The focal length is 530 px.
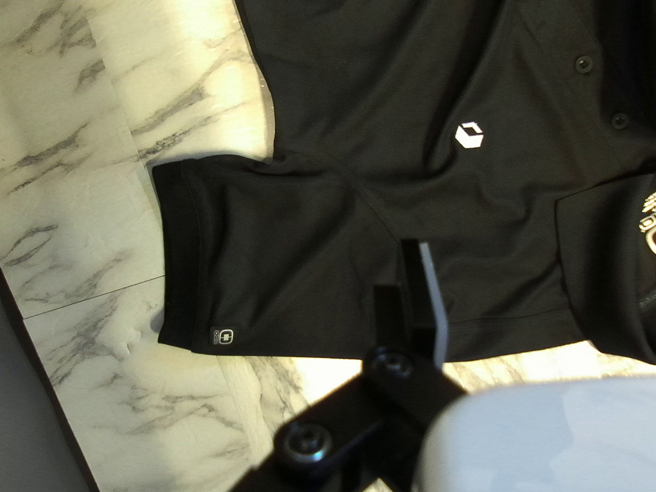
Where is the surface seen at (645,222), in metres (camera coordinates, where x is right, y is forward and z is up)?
(0.242, 0.397, 0.018)

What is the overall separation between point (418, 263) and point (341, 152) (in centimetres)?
30.6

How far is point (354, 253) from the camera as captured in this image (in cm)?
43.4

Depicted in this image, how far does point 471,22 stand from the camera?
0.395 metres

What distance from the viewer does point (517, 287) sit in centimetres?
41.8

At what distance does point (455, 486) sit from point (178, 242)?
408 millimetres

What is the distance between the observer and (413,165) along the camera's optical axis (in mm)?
418

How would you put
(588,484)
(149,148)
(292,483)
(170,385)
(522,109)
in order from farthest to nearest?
(170,385)
(149,148)
(522,109)
(292,483)
(588,484)

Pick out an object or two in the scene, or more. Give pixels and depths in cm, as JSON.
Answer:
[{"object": "sleeve", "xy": [270, 253], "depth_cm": 44.2}, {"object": "collar", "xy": [614, 272], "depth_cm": 39.4}]

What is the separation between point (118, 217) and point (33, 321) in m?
0.126

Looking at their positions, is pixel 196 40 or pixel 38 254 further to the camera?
pixel 38 254

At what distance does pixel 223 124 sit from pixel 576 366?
34.8cm

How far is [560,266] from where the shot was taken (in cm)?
41.4

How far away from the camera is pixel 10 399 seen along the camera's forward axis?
0.466 metres

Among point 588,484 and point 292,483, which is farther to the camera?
point 292,483

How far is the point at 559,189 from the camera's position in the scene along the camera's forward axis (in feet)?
1.329

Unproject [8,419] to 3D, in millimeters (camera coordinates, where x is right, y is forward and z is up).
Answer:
(-269, 459, -146)

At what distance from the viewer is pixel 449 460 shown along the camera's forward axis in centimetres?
6.7
